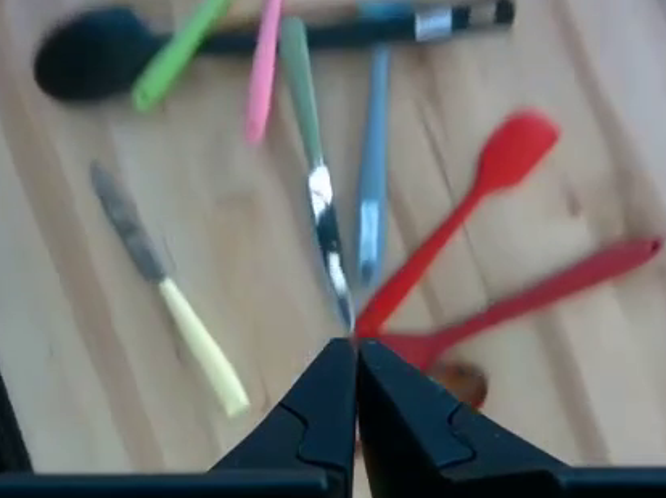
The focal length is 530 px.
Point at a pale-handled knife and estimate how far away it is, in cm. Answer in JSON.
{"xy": [217, 370], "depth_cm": 38.1}
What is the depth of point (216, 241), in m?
0.389
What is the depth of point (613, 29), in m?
0.382
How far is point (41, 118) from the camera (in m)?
0.395
